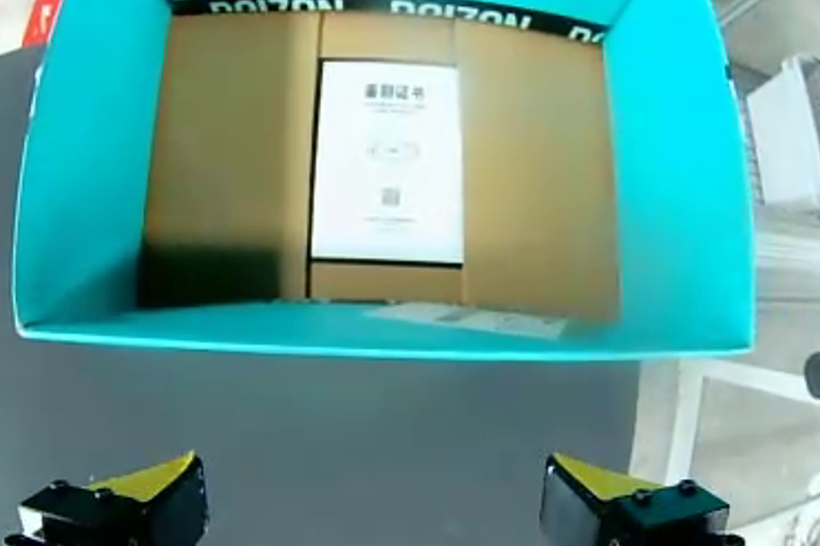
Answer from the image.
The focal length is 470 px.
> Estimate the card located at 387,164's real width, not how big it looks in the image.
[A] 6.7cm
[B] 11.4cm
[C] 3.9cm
B
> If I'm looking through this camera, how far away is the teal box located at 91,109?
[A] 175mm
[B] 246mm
B
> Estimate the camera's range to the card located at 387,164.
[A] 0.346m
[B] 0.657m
A
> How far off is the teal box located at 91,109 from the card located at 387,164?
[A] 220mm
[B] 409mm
A
